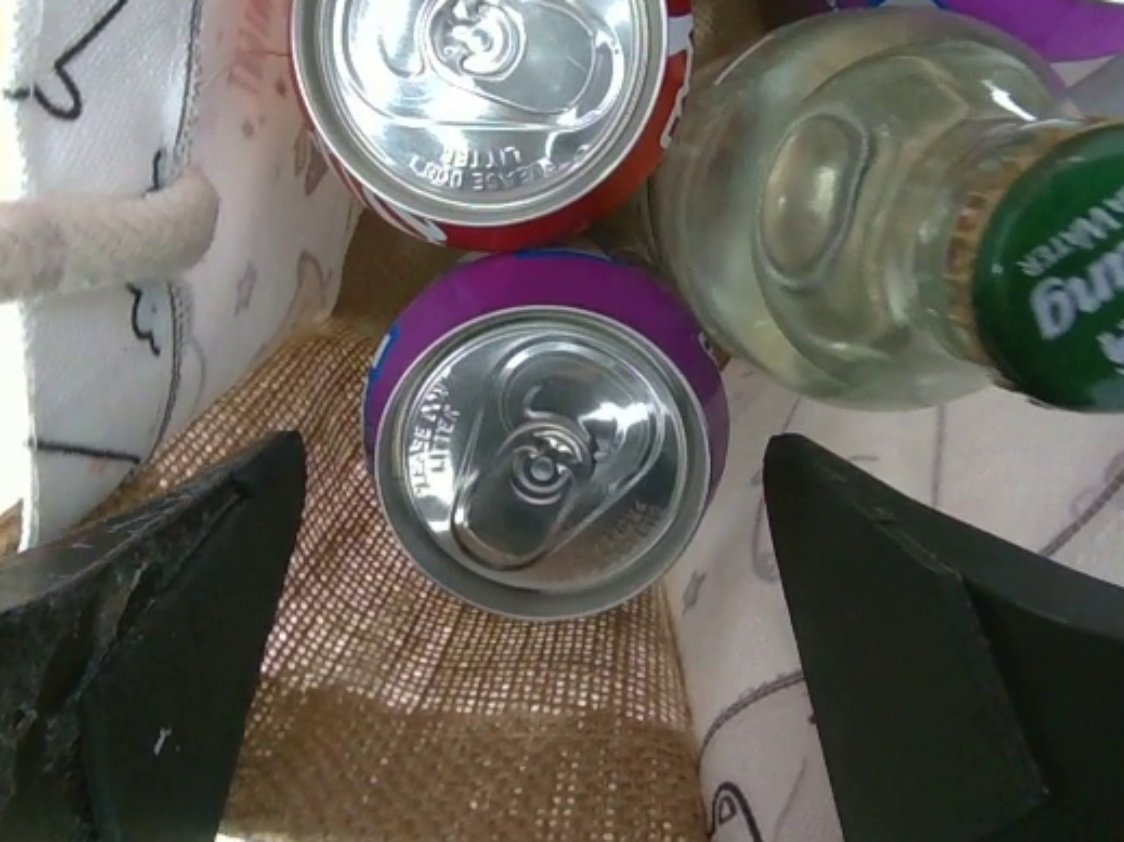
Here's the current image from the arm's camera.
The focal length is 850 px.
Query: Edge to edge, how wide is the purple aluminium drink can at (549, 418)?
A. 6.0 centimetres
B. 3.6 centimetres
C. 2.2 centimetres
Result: A
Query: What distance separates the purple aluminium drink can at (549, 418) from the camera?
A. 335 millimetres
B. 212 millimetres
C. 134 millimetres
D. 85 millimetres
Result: C
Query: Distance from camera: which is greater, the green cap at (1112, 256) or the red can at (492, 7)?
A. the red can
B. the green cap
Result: A
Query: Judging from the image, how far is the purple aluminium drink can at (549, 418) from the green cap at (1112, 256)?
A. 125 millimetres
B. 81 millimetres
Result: B
